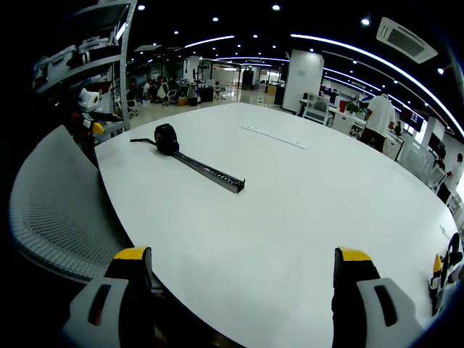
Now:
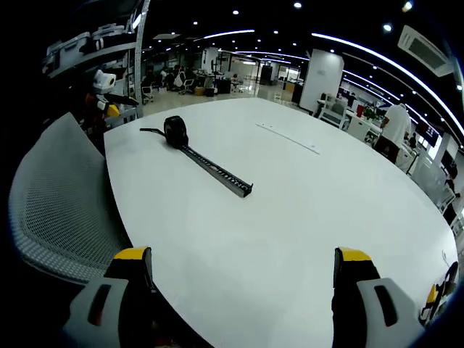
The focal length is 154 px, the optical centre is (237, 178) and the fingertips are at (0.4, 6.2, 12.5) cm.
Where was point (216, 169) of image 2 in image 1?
[208, 170]
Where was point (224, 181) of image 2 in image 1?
[217, 180]
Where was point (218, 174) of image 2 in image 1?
[211, 174]
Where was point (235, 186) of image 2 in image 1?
[228, 183]
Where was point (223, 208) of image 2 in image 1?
[219, 204]
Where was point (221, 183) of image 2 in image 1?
[214, 182]
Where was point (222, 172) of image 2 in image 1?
[214, 173]
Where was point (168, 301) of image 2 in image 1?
[175, 297]
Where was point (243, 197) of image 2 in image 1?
[237, 192]
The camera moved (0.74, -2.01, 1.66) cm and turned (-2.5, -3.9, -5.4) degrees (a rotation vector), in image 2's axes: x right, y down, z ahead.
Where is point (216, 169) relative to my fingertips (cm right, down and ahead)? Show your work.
Same point in image 1: (208, 170)
Lens distortion: small
Without the rotation = (208, 170) rotated by (2.5, 3.9, 5.4) degrees = (220, 161)
Disparity in y = 161 - 169 = -8 px, too small to triangulate
Depth ≈ 35.4 cm
Right of the camera ≈ -5.0 cm
Down from the camera ≈ -2.1 cm
From the fingertips = (right, down, depth) - fingertips = (-5.0, -2.1, 35.4) - (0.4, 6.2, 12.5) = (-5.4, -8.3, 22.9) cm
Would closing now pinch that exact spot? no
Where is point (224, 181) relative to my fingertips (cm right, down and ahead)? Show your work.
Same point in image 1: (217, 180)
Lens distortion: small
Without the rotation = (217, 180) rotated by (2.5, 3.9, 5.4) degrees = (228, 172)
Disparity in y = 172 - 181 = -9 px, too small to triangulate
Depth ≈ 33.2 cm
Right of the camera = (x - centre x) × depth / focal length = (224 - 237) × 33.2 / 154 = -2.8 cm
Down from the camera = (y - centre y) × depth / focal length = (181 - 178) × 33.2 / 154 = 0.6 cm
From the fingertips = (right, down, depth) - fingertips = (-2.8, 0.6, 33.2) - (0.4, 6.2, 12.5) = (-3.2, -5.6, 20.7) cm
Would closing now pinch that exact spot? no
